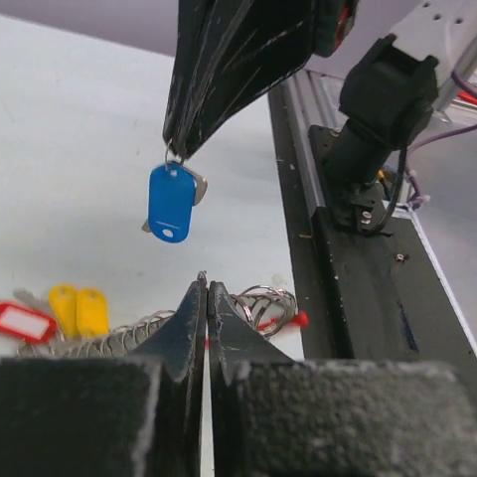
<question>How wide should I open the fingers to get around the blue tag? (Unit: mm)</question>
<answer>20 millimetres.</answer>
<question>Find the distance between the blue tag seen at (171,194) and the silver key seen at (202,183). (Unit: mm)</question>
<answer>16 millimetres.</answer>
